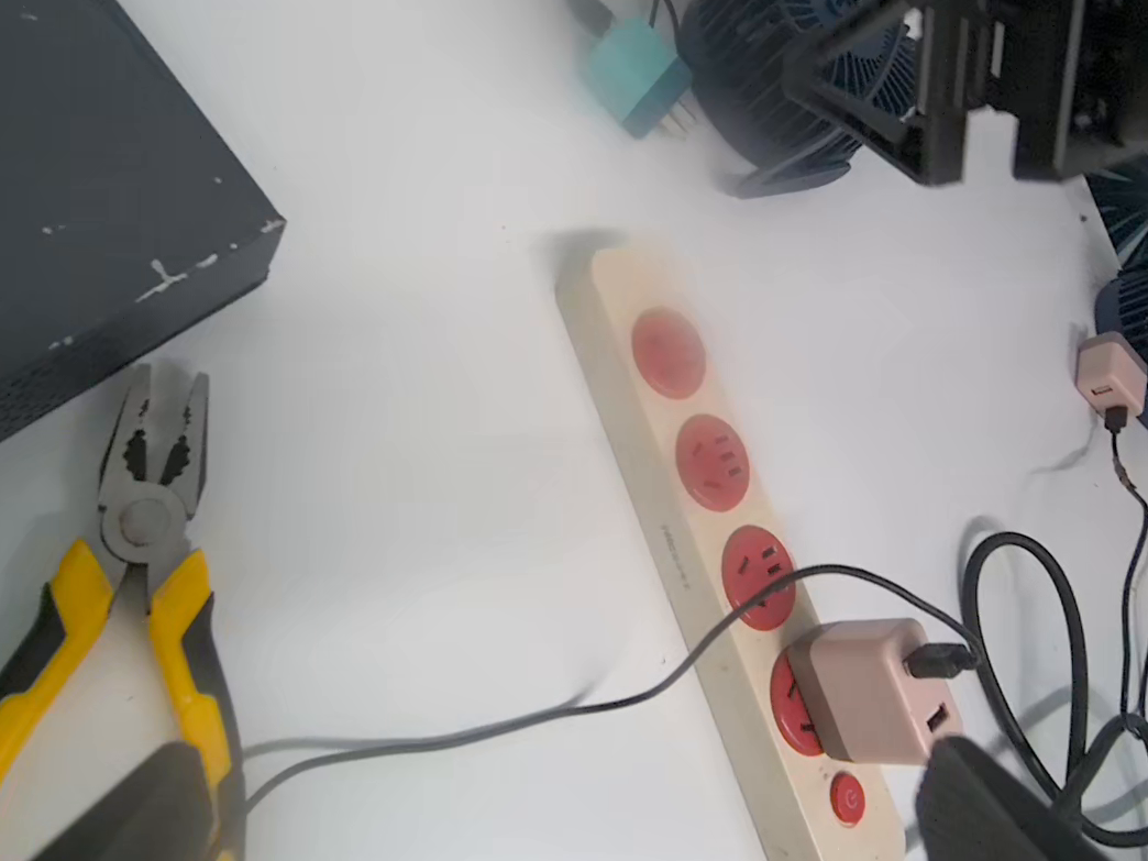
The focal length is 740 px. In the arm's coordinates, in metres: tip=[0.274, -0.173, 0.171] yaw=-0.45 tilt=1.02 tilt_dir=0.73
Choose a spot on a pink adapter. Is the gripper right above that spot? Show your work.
Pink adapter: pixel (870, 685)
Where the gripper would land: (281, 738)
Error right in the image ≈ 0.178 m
Error up in the image ≈ 0.015 m
Image right, in the arm's axes = (cos(yaw), sin(yaw)) = (cos(-0.45), sin(-0.45)) = (0.900, -0.435)
Image up, in the arm's axes = (-sin(yaw), cos(yaw)) = (0.435, 0.900)
Move = error right · image right + error up · image up = 0.178 · (0.900, -0.435) + 0.015 · (0.435, 0.900) = (0.167, -0.064) m
Goal = tip + move = (0.274, -0.173) + (0.167, -0.064) = (0.441, -0.237) m
Distance to move = √(0.167² + (-0.064)²) = 0.179 m
Lined up (within 0.02 m)? 0.179 ≥ 0.02, so no
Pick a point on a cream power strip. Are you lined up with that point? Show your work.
Cream power strip: pixel (730, 575)
Where the gripper would land: (281, 738)
Error right in the image ≈ 0.151 m
Error up in the image ≈ 0.052 m
Image right, in the arm's axes = (cos(yaw), sin(yaw)) = (cos(-0.45), sin(-0.45)) = (0.900, -0.435)
Image up, in the arm's axes = (-sin(yaw), cos(yaw)) = (0.435, 0.900)
Move = error right · image right + error up · image up = 0.151 · (0.900, -0.435) + 0.052 · (0.435, 0.900) = (0.159, -0.019) m
Goal = tip + move = (0.274, -0.173) + (0.159, -0.019) = (0.433, -0.192) m
Distance to move = √(0.159² + (-0.019)²) = 0.160 m
Lined up (within 0.02 m)? 0.160 ≥ 0.02, so no
